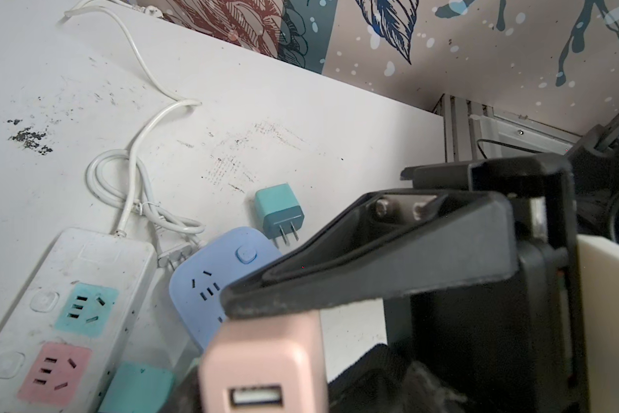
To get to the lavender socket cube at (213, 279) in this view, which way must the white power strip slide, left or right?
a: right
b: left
a: right
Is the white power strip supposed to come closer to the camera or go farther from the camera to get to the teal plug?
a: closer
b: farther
b: farther
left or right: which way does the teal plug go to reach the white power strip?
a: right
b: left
b: left
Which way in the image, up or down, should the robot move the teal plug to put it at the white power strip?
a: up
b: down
b: down
